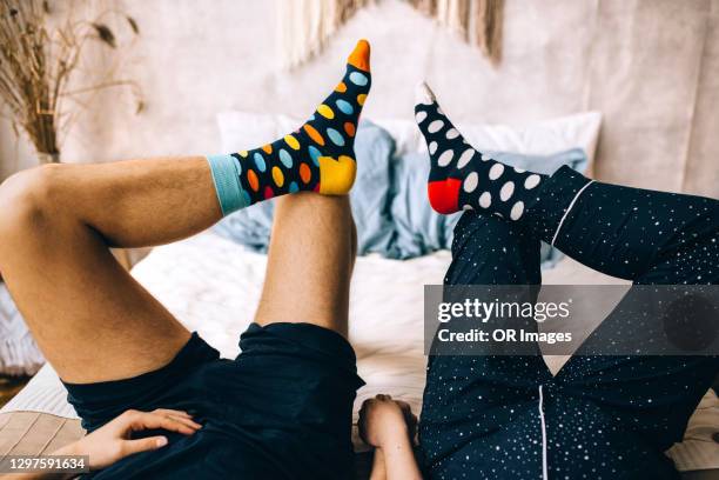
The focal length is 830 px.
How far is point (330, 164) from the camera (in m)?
1.36
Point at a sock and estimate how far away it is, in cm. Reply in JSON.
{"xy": [301, 150], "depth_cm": 133.8}
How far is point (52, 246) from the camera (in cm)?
110.9
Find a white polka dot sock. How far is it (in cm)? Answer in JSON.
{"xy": [469, 170], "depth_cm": 138.6}
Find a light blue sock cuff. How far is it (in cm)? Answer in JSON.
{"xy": [228, 182], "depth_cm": 123.4}
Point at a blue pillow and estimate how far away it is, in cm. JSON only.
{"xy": [437, 226], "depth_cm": 213.5}
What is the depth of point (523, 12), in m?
2.36
